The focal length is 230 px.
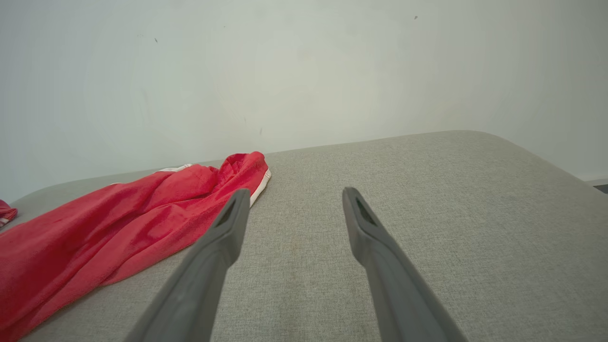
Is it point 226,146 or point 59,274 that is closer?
point 59,274

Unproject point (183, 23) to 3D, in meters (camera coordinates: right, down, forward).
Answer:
(-0.264, -0.361, 0.496)

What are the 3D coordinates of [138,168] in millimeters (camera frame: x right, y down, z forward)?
(-489, -59, 678)

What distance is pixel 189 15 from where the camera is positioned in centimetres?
48.8

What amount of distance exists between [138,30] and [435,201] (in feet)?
2.24

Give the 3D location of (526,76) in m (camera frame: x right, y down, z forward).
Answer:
(0.510, -0.259, 0.514)

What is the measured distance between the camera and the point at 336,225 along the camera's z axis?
0.25 meters

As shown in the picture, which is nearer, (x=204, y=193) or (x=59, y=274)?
(x=59, y=274)

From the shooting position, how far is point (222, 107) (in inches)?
22.95

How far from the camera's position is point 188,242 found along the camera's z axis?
24.7 centimetres

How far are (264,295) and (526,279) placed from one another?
0.681 ft

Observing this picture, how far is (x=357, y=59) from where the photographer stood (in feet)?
1.70

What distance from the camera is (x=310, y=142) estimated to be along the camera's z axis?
61.9 centimetres

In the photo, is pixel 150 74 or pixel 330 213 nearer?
pixel 330 213

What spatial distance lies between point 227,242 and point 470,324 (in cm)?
17.6

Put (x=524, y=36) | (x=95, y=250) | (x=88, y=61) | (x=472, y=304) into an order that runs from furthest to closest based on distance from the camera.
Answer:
(x=88, y=61), (x=524, y=36), (x=95, y=250), (x=472, y=304)

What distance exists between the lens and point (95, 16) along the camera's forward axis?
1.613ft

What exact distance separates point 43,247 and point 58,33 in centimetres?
61.8

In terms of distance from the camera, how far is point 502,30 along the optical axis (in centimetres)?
47.4

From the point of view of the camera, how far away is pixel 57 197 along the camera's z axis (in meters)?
0.43

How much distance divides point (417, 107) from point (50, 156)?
3.458ft

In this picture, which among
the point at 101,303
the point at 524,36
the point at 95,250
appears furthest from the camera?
the point at 524,36

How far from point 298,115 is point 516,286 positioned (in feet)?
1.71
